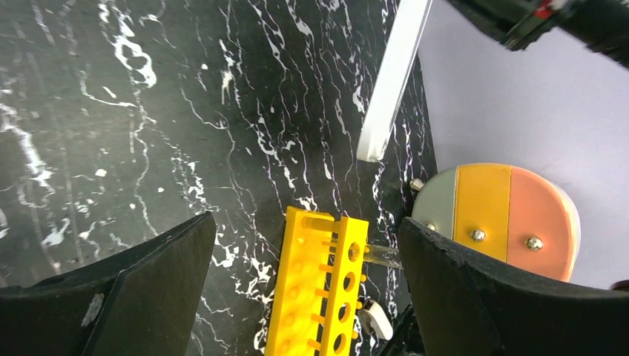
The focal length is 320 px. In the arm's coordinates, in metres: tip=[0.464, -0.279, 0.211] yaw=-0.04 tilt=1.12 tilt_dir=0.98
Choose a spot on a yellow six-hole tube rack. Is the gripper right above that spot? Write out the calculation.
Yellow six-hole tube rack: pixel (295, 337)
Spot straight below the gripper: (148, 201)
Gap right in the image ≈ 0.164 m
Gap up in the image ≈ -0.174 m
Image right, in the arm's axes = (cos(yaw), sin(yaw)) = (cos(-0.04), sin(-0.04)) = (0.999, -0.040)
Image up, in the arm's axes = (-sin(yaw), cos(yaw)) = (0.040, 0.999)
Move = gap right × image right + gap up × image up = 0.164 × (0.999, -0.040) + (-0.174) × (0.040, 0.999) = (0.157, -0.180) m
Goal = tip + move = (0.464, -0.279) + (0.157, -0.180) = (0.621, -0.459) m
Length of the move = √(0.157² + (-0.180)²) = 0.239 m
Lined up (within 0.02 m)? 0.239 ≥ 0.02, so no
